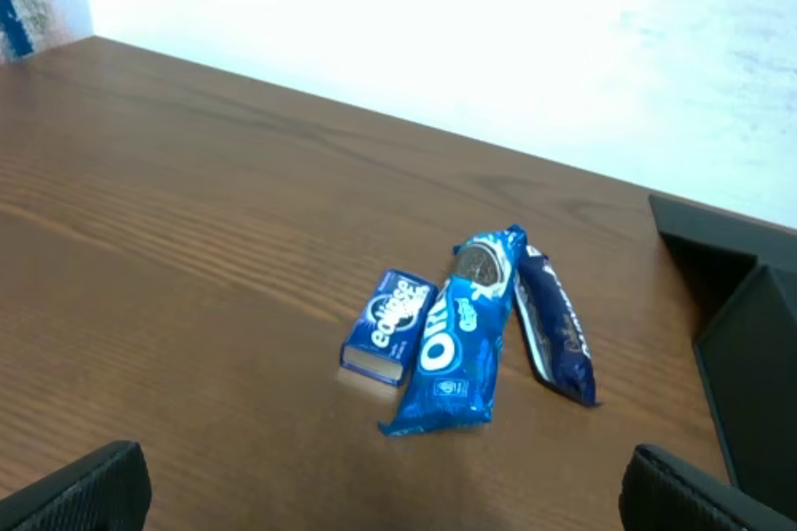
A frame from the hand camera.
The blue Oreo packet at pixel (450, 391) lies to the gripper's right.
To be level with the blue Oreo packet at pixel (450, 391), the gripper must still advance 14.3 cm.
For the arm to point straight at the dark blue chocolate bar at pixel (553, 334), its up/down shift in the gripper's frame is 9.9 cm down.
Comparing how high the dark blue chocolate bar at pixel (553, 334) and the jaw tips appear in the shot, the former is higher.
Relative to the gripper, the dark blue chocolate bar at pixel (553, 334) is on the right.
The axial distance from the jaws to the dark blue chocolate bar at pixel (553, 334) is 21.3 cm.
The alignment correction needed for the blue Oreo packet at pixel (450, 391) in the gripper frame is 3.5 cm right and 9.1 cm down.
